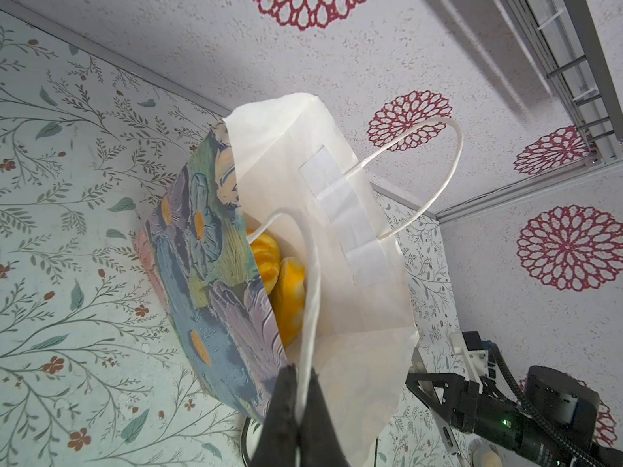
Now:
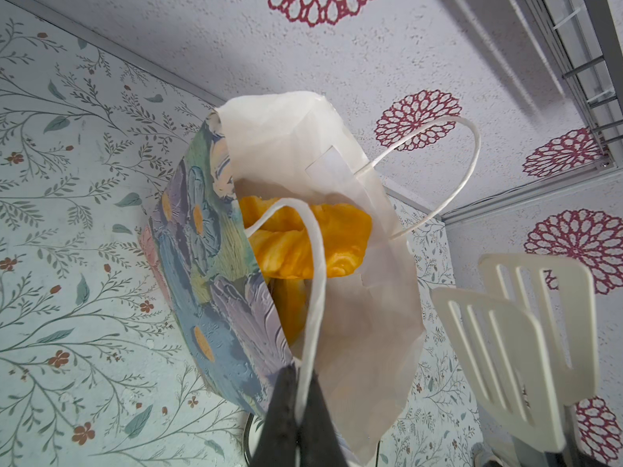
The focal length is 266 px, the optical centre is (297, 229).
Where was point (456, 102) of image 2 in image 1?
[447, 102]
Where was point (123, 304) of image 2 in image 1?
[118, 308]
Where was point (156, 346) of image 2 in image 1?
[152, 350]
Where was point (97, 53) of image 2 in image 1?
[89, 58]
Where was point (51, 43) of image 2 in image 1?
[42, 50]
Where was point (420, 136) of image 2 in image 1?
[412, 136]
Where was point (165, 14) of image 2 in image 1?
[156, 19]
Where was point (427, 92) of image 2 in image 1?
[417, 93]
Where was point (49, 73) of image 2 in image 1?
[40, 79]
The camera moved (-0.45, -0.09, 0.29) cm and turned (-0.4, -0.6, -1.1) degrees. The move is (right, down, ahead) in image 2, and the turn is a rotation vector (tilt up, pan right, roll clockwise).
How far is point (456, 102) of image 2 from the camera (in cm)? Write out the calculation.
Same point in image 1: (447, 102)
Lens distortion: small, but non-square pixels can throw off triangulation
Depth by eye ≈ 52.0 cm
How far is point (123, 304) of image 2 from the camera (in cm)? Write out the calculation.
Same point in image 1: (118, 308)
Lens distortion: small
Corrected for the turn = (118, 308) rotated by (0.4, 0.6, 1.1) degrees = (121, 302)
Parallax in x = 121 - 123 = -2 px, too small to triangulate
Depth by eye ≈ 32.3 cm
